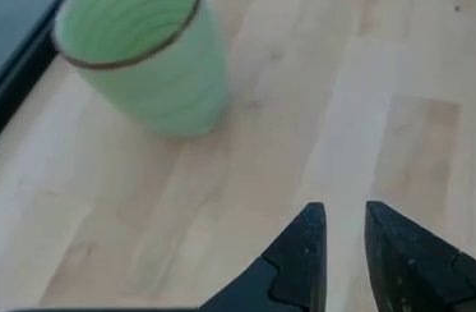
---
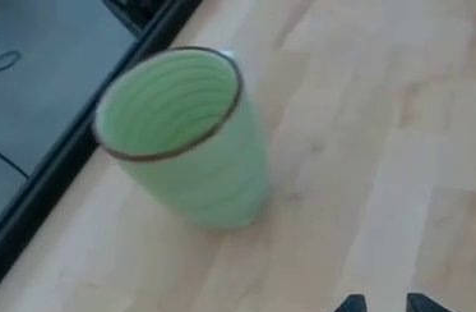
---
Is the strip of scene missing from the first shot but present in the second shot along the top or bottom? Top.
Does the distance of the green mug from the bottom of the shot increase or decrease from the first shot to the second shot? Decrease.
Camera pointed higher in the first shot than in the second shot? No.
